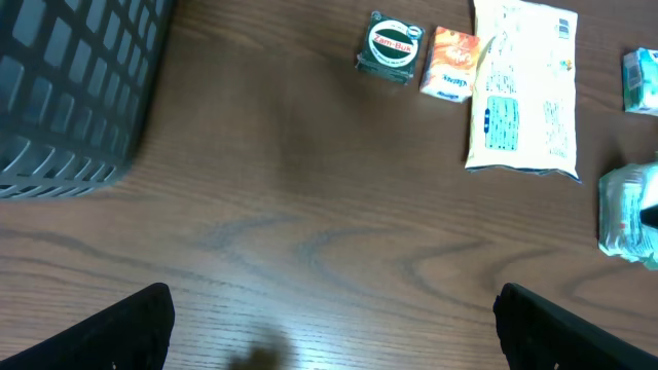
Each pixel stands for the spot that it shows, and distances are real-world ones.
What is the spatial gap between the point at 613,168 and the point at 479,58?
21.8 cm

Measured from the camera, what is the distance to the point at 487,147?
0.354 metres

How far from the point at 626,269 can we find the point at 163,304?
1.621 feet

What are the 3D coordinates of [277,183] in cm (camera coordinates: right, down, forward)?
(-5.7, -0.3, 35.3)

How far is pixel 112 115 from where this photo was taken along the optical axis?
0.854 feet

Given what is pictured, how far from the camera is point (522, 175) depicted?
38.7 centimetres

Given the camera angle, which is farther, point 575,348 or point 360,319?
point 360,319

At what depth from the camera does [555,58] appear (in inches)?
14.71

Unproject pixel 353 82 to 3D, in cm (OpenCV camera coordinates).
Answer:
(2.4, -11.7, 37.8)

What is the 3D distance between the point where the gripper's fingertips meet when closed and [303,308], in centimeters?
26.2

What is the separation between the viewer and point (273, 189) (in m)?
0.352

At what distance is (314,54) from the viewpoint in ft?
1.236

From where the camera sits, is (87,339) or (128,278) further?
(128,278)

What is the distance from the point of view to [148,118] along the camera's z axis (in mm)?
346

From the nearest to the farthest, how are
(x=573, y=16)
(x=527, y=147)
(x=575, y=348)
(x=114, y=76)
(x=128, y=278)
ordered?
(x=575, y=348), (x=114, y=76), (x=128, y=278), (x=527, y=147), (x=573, y=16)

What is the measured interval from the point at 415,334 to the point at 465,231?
0.403 ft

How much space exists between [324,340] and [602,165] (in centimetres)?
38.8

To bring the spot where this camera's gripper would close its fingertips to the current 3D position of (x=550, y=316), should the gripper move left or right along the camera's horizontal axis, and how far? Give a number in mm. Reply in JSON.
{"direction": "right", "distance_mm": 49}

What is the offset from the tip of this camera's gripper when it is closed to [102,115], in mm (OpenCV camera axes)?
(-169, -86, 150)

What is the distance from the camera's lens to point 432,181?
1.224ft

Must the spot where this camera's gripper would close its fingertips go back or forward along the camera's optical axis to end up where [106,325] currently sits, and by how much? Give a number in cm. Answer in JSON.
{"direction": "back", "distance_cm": 2.3}

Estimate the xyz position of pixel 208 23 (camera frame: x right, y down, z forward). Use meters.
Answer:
(-0.137, -0.180, 0.367)

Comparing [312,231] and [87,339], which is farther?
[312,231]

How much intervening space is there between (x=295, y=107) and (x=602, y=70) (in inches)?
15.44

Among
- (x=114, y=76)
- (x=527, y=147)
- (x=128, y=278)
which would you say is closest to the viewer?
(x=114, y=76)

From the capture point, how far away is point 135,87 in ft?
0.948

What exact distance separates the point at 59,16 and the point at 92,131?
0.259 feet
